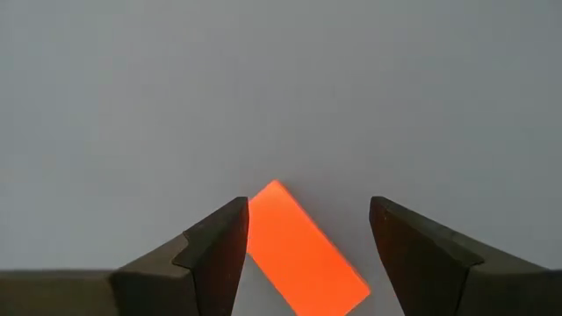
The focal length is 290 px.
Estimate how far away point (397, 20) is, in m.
0.132
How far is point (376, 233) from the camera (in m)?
0.099
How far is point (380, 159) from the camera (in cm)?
12.3
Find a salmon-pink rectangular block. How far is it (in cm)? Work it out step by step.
Location: (305, 267)
Edges: (270, 280), (324, 235)
Apparent size = √((324 - 270)² + (280 - 235)²) = 70 px
Physical size ≈ 2.9 cm
Distance from the camera = focal length × physical size / apparent size = 290 × 2.9 / 70 = 12.0 cm
